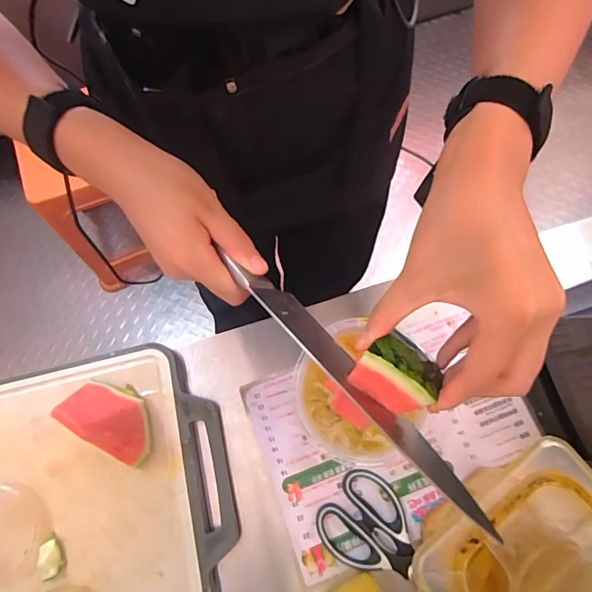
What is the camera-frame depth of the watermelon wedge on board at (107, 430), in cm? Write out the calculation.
Edges: (56, 405), (147, 458)
Real size across the line of sight ≈ 10.3 cm
Size in pixels = √((147 - 56)² + (458 - 405)²) = 105 px
Focal length ≈ 430 px
Distance from the camera = focal length × real size / size in pixels = 430 × 10.3 / 105 = 42.2 cm
